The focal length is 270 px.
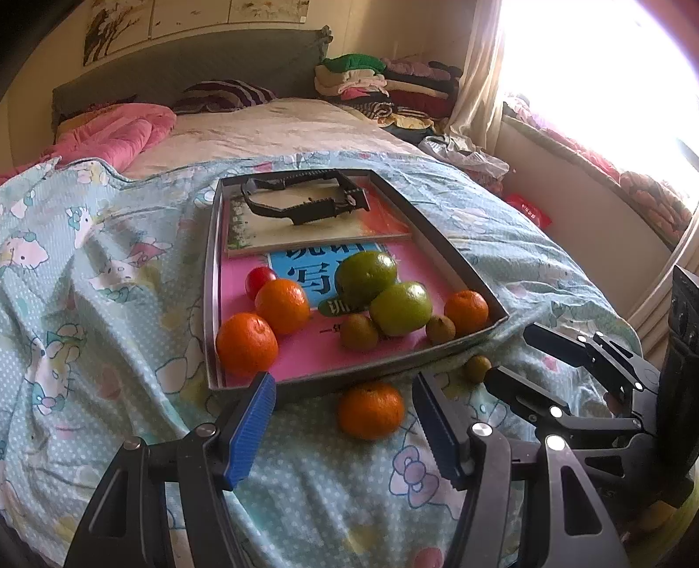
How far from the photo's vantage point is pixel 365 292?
7.71 inches

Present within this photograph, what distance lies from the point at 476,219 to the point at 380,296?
286 mm

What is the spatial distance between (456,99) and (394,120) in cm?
52.2

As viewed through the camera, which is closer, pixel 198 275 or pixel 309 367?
pixel 309 367

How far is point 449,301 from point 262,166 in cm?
37.8

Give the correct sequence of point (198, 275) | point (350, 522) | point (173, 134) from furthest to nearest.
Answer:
point (173, 134)
point (198, 275)
point (350, 522)

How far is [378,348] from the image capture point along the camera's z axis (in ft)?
0.633

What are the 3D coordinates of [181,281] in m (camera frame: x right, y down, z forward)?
(-0.151, -0.005, 0.210)

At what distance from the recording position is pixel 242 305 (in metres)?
0.205

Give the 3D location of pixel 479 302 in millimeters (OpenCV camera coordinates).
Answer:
(105, 13, 199)

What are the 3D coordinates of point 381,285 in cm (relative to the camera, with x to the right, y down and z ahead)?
(2.4, 0.1, 19.7)

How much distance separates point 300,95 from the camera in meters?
1.566

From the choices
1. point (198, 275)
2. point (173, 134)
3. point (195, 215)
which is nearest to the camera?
point (198, 275)

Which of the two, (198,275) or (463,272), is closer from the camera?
(198,275)

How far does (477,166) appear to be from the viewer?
48.57 inches

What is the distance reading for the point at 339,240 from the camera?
0.275 metres

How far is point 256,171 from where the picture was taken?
0.402 meters

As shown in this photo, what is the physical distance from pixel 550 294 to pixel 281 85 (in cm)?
197.3

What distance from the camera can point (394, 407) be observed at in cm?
14.8

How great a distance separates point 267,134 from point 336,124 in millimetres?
279

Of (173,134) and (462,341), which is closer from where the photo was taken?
(462,341)

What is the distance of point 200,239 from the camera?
10.23 inches

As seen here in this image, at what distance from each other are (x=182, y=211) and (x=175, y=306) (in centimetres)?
16.8
